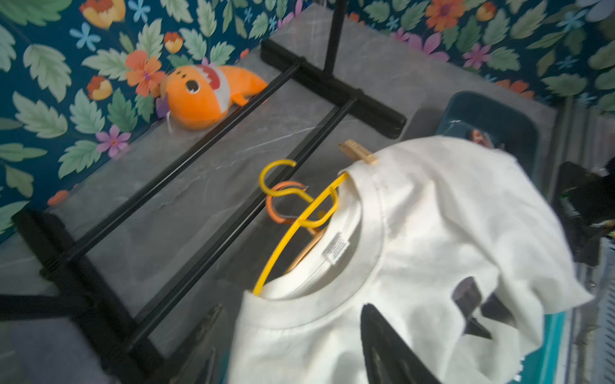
For someone behind the camera facing the same way, is the t-shirt @ column 445, row 231 on their left-hand side?
Answer: no
Reading the camera's view from left to right, is the gripper reached before the clipped clothespin?
Answer: yes
